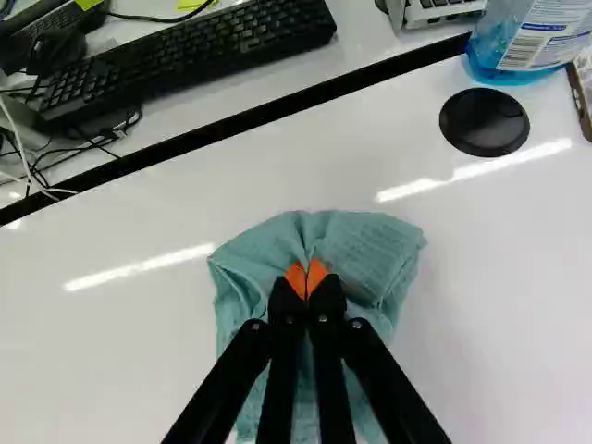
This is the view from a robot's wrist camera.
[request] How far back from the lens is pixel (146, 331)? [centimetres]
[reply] 23.7 cm
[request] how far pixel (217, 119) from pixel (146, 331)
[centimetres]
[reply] 26.8 cm
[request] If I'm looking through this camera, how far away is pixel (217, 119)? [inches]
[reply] 11.5 in
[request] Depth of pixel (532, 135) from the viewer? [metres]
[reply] 0.227 m
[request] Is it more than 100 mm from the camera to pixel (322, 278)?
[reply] yes
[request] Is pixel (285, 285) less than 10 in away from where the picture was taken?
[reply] yes
